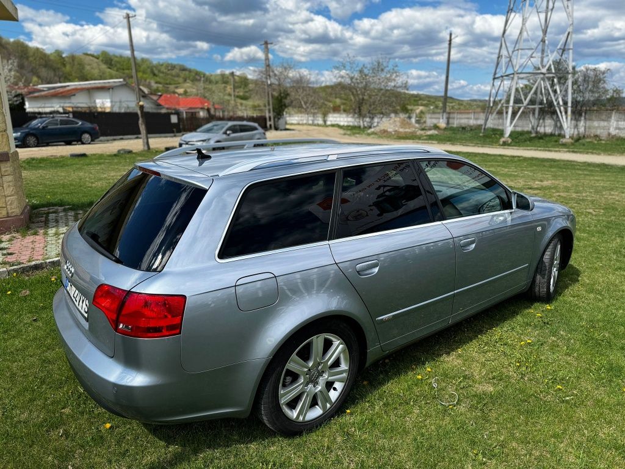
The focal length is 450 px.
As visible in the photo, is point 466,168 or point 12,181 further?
point 12,181

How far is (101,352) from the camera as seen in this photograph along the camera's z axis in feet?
7.89

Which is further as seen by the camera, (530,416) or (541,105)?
(541,105)

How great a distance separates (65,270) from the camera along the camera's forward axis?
9.61 feet

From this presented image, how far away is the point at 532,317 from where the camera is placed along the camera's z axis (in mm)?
4297

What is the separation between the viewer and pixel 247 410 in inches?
99.3

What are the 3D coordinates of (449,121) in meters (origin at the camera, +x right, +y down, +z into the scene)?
(12.52, -10.29, 41.06)

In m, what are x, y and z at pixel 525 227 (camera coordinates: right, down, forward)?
(1.91, -0.06, 4.04)

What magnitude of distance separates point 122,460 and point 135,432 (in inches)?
9.1

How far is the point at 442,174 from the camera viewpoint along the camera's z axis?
3742 mm

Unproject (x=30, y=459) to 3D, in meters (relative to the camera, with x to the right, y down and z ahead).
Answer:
(-1.61, 1.29, 2.57)

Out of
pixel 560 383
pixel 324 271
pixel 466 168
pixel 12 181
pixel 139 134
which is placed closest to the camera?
pixel 324 271

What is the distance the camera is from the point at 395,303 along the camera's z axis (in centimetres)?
305

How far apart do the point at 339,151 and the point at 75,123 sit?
27192 mm

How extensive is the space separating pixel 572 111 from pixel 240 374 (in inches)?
1279

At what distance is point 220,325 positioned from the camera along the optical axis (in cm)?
229

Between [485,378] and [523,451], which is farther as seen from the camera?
[485,378]

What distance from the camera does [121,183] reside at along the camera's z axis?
3141mm

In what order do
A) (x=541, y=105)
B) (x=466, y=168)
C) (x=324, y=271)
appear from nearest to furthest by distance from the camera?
(x=324, y=271)
(x=466, y=168)
(x=541, y=105)

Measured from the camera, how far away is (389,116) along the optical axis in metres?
54.3

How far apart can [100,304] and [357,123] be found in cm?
5779

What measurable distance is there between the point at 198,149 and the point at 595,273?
4917mm

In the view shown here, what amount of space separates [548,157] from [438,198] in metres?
19.8
